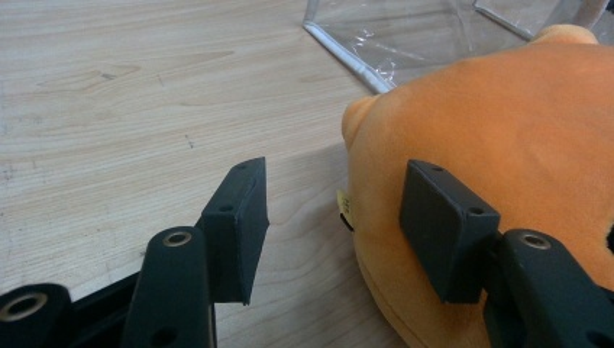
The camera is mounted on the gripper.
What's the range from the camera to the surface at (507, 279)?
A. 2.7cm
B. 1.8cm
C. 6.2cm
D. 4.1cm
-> C. 6.2cm
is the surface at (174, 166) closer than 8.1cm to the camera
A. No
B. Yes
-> A. No
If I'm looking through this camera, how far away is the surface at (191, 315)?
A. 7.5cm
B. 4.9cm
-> B. 4.9cm
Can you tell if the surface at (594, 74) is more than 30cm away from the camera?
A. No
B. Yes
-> A. No
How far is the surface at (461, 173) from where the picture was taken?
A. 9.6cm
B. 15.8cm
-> A. 9.6cm
